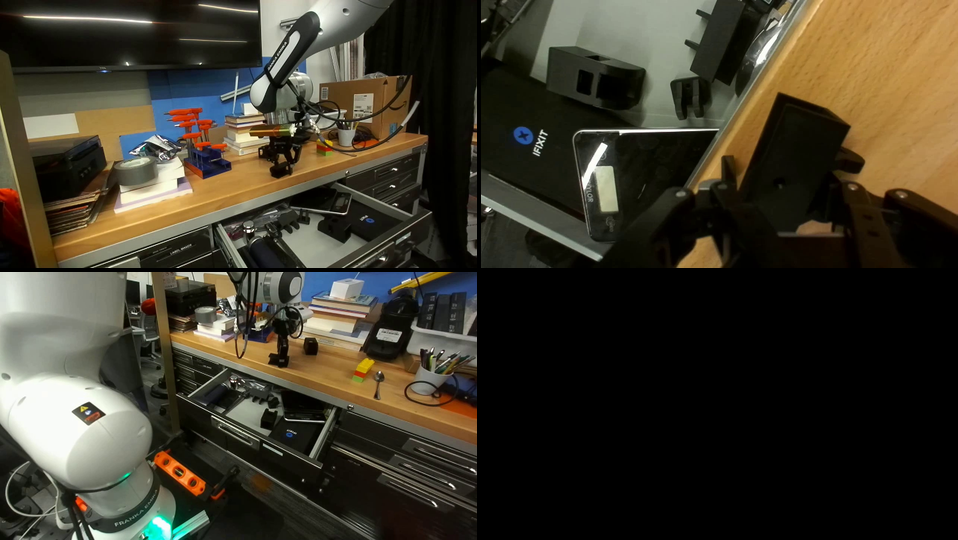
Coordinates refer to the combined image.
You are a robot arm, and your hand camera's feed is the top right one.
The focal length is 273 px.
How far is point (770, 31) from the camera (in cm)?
27.7
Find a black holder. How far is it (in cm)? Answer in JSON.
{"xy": [596, 78], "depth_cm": 27.2}
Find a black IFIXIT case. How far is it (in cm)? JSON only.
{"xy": [537, 111], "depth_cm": 30.3}
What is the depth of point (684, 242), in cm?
11.6
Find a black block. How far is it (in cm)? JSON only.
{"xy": [798, 145], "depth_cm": 13.4}
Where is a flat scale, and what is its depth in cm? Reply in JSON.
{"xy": [645, 178], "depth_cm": 30.8}
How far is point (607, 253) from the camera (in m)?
0.085
